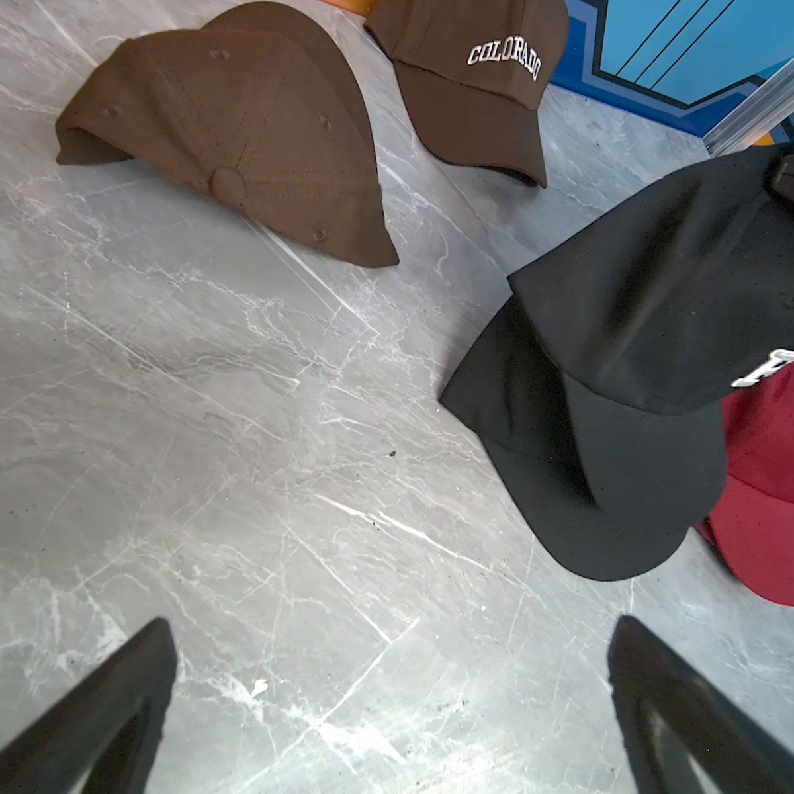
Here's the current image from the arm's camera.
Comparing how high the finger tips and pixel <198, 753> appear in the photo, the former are higher.
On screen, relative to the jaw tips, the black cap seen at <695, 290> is higher.
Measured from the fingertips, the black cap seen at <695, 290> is 22.1 cm away.
